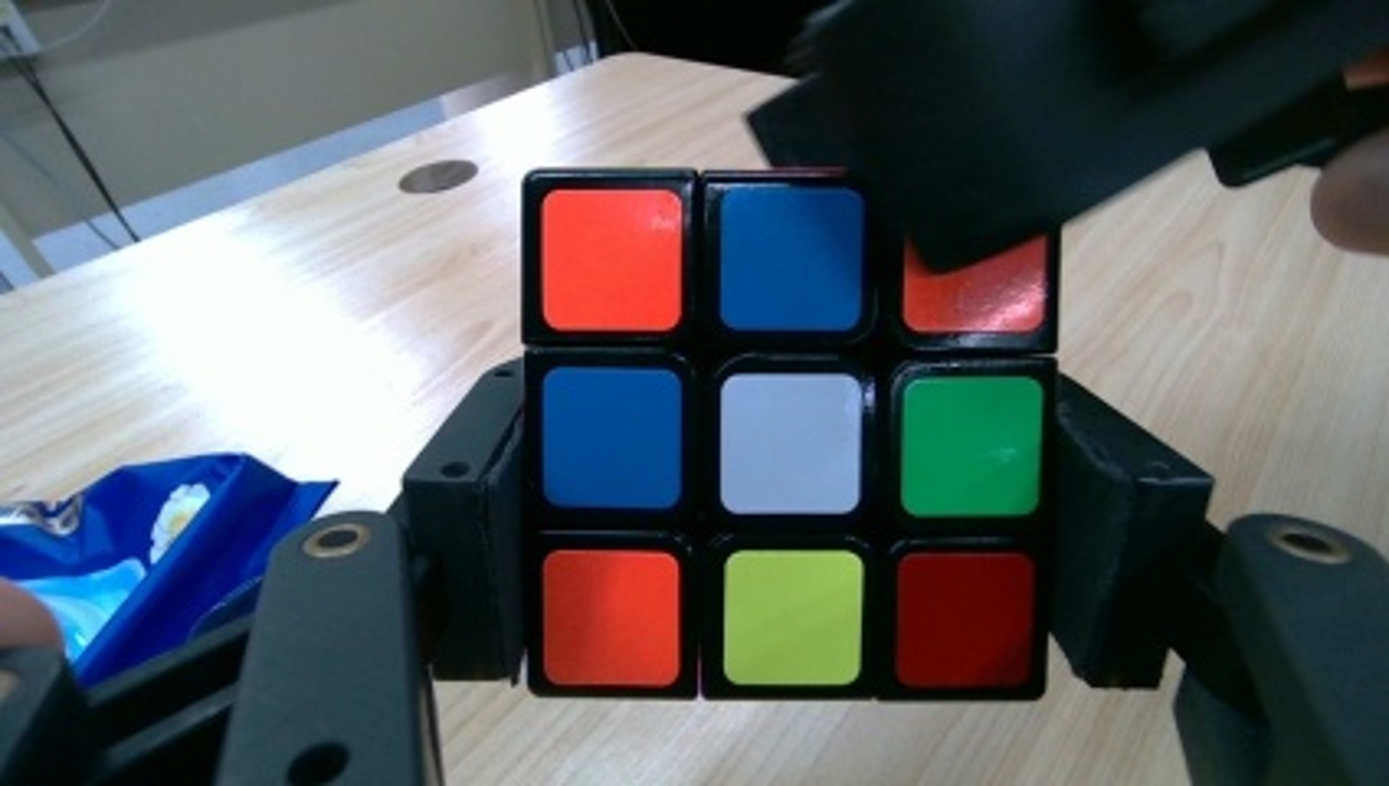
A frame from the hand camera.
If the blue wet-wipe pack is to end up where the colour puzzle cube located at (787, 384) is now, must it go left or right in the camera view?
Right
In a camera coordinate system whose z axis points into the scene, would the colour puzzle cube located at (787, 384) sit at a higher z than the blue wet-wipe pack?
No
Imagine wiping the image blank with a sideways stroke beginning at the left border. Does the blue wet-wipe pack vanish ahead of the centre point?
Yes
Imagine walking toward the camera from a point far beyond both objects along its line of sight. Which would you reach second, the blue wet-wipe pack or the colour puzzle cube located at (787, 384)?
The colour puzzle cube
